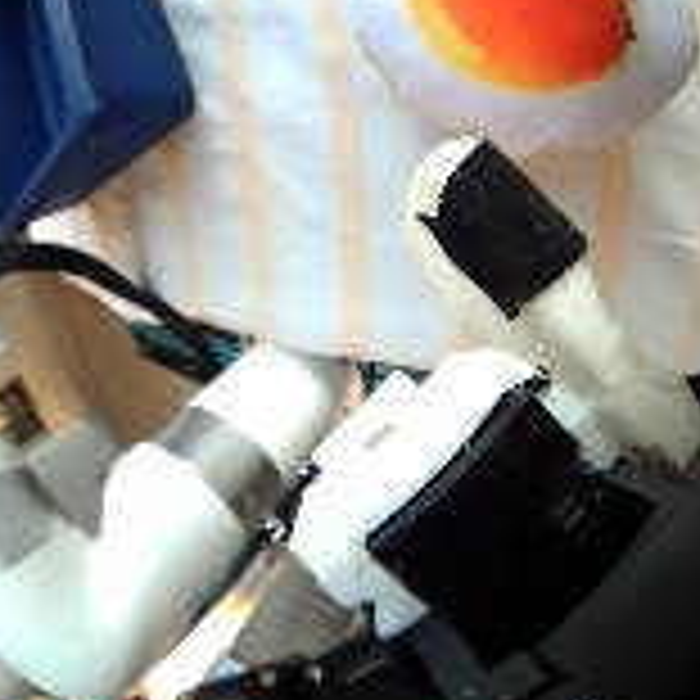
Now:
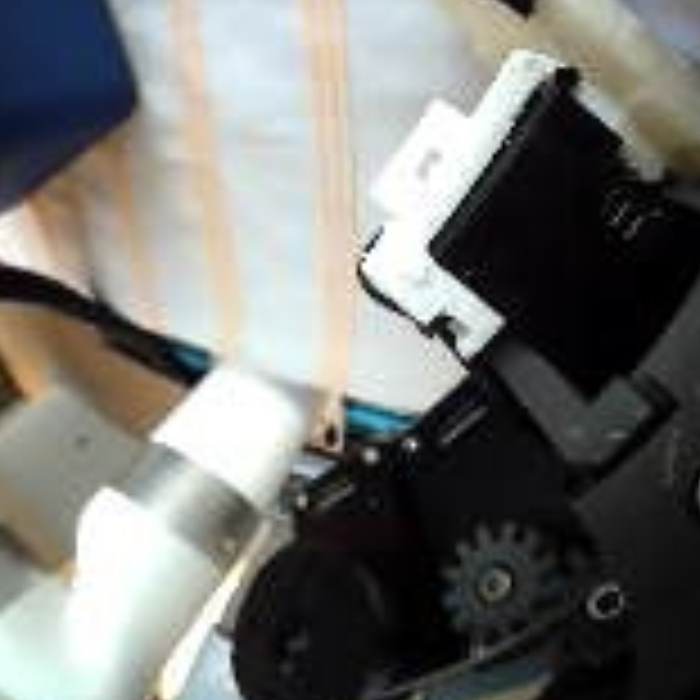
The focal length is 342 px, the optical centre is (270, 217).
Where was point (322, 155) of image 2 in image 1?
[336, 137]
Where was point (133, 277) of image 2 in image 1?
[179, 263]
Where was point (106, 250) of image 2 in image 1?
[156, 242]
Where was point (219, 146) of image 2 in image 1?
[258, 139]
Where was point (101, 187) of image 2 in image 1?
[156, 185]
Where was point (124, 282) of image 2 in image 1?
[170, 270]
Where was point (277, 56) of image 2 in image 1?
[301, 68]
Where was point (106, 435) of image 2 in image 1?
hidden
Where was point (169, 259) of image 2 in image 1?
[213, 241]
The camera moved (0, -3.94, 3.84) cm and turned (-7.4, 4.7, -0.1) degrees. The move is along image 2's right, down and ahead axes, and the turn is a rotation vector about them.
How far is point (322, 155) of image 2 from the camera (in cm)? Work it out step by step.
Same point in image 1: (336, 137)
Lens distortion: small
With the camera's turn undone = (336, 137) rotated by (7.4, -4.7, 0.1) degrees = (309, 90)
Disparity in y = 90 - 155 = -65 px
Pixels from centre = 90 - 217 = -127 px
Depth = (focal length * move down - pixels from centre * move ahead) / disparity = (342 * (-3.94) - (-127) * 3.84) / (-65) = (-1347.48 - (-487.68)) / (-65) = -859.8 / (-65) = 13.2 cm
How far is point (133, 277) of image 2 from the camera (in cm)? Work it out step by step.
Same point in image 1: (179, 263)
Lens distortion: too large to triangulate
Estimated depth ~ 22.8 cm
